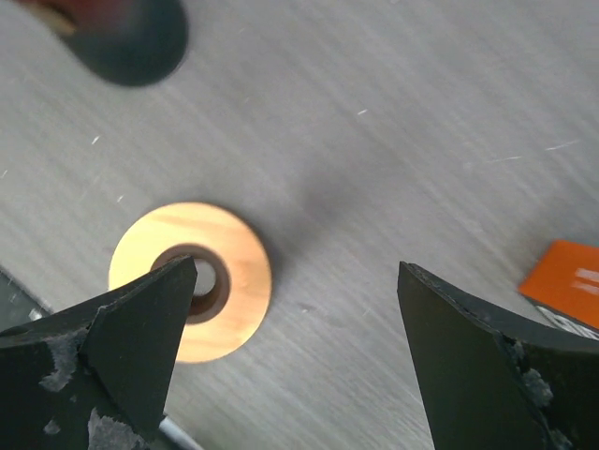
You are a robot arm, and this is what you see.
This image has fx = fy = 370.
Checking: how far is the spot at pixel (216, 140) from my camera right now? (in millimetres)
The depth is 288 millimeters.
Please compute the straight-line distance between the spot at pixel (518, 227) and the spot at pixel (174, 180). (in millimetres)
Best guess: 281 millimeters.
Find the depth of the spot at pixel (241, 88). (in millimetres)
286 millimeters from the camera.
